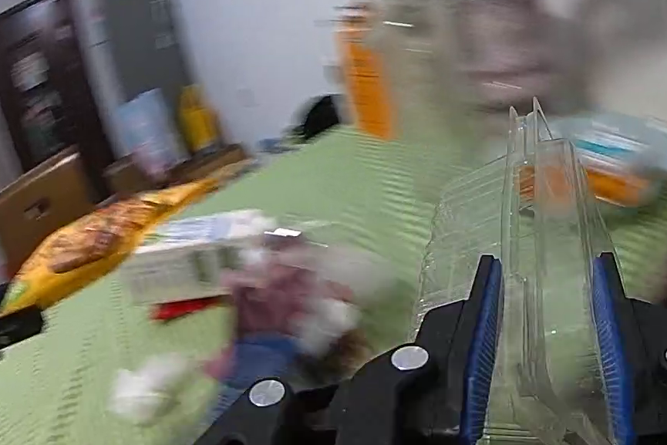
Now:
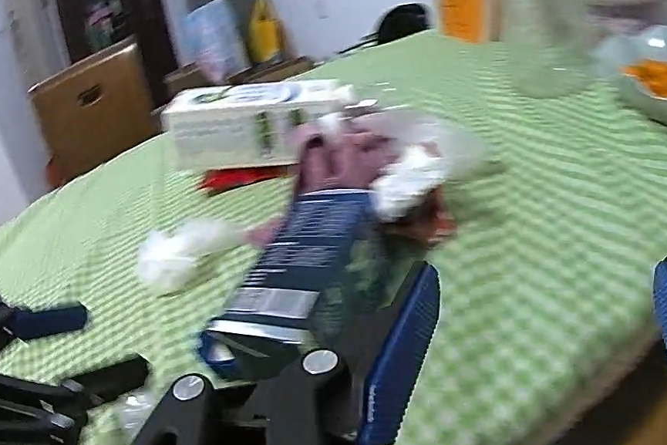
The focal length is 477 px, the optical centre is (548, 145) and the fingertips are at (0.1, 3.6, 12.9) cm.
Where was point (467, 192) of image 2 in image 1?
[381, 317]
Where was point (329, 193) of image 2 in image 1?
[264, 340]
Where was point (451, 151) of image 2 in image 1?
[363, 286]
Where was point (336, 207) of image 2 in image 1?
[272, 353]
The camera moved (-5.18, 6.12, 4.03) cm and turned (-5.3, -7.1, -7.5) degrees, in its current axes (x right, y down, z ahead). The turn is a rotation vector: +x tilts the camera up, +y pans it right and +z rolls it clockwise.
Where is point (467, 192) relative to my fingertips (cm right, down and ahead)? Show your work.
Match in image 1: (381, 317)
Lens distortion: too large to triangulate
Estimated depth ≈ 38.6 cm
Right of the camera = (x − centre x) × depth ÷ focal length = (467 − 548) × 38.6 ÷ 477 = -6.6 cm
Down from the camera = (y − centre y) × depth ÷ focal length = (192 − 145) × 38.6 ÷ 477 = 3.8 cm
From the fingertips = (right, down, depth) − fingertips = (-6.6, 3.8, 38.6) − (0.1, 3.6, 12.9) = (-6.7, 0.2, 25.7) cm
Between the fingers? no
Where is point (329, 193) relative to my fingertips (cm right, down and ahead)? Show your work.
Match in image 1: (264, 340)
Lens distortion: too large to triangulate
Estimated depth ≈ 29.2 cm
Right of the camera ≈ -14.6 cm
Down from the camera ≈ 3.2 cm
From the fingertips = (right, down, depth) − fingertips = (-14.6, 3.2, 29.2) − (0.1, 3.6, 12.9) = (-14.7, -0.4, 16.3) cm
Between the fingers? no
